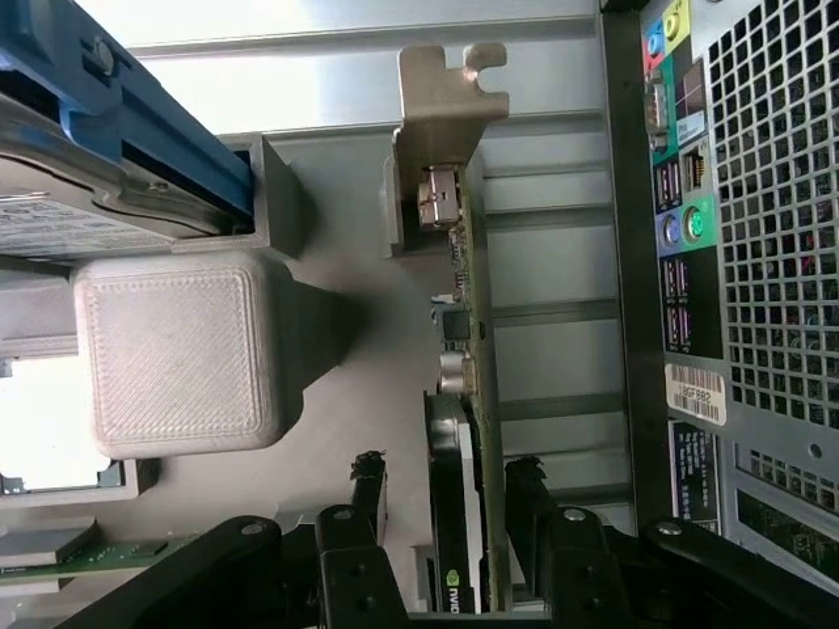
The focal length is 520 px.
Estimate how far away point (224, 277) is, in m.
0.070
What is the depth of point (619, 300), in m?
0.205
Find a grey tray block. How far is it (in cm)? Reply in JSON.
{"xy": [177, 354], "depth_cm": 7.0}
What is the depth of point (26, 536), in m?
0.201
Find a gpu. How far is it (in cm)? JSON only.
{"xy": [460, 380], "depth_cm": 14.0}
